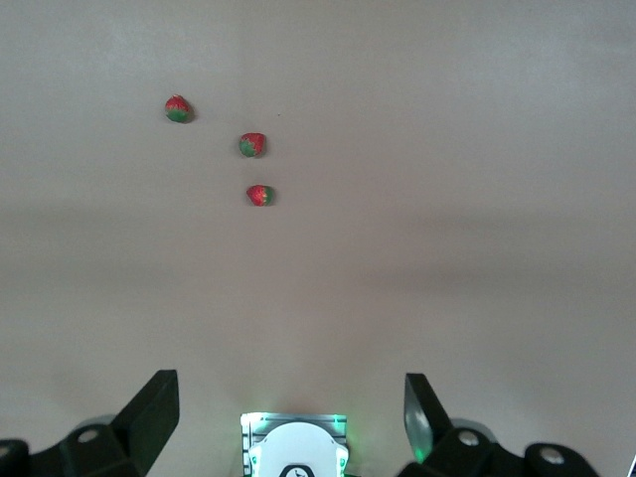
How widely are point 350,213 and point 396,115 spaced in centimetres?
15.7

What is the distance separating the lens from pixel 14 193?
57.9 cm

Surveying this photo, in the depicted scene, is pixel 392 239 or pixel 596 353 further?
pixel 596 353

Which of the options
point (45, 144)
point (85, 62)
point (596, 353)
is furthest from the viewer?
point (596, 353)

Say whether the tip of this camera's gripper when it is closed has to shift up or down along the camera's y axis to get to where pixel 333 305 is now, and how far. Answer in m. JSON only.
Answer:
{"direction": "down", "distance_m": 0.050}

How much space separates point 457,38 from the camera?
0.518 m

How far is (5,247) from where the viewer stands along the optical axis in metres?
0.606

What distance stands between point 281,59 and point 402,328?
46.4 centimetres

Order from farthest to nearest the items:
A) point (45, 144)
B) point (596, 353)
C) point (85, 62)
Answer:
1. point (596, 353)
2. point (45, 144)
3. point (85, 62)

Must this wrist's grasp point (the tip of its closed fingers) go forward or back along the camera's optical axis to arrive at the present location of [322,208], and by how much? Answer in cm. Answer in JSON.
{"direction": "forward", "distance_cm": 42.8}

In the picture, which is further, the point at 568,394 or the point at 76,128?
the point at 568,394

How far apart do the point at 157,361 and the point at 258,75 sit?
50.8 cm

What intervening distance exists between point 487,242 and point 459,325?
0.498 feet

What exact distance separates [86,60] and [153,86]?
0.093m

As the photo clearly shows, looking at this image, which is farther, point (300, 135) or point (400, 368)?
point (400, 368)

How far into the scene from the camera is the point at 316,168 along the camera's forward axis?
0.573 m

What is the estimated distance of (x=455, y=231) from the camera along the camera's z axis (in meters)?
0.605

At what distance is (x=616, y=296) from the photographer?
64.3 cm

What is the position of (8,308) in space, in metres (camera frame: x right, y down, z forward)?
(-0.524, 0.115, 0.639)

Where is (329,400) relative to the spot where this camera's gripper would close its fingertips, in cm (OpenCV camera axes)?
(2.7, 23.7, 54.2)

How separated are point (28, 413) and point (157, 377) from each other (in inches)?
31.30

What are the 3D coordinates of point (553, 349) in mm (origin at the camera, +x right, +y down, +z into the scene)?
(412, 194, 675)

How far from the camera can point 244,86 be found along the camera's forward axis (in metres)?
0.536

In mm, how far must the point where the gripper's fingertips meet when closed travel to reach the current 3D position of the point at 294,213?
443

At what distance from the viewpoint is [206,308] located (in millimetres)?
643

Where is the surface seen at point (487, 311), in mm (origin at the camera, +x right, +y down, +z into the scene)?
(283, 121, 650)

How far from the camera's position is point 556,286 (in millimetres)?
636
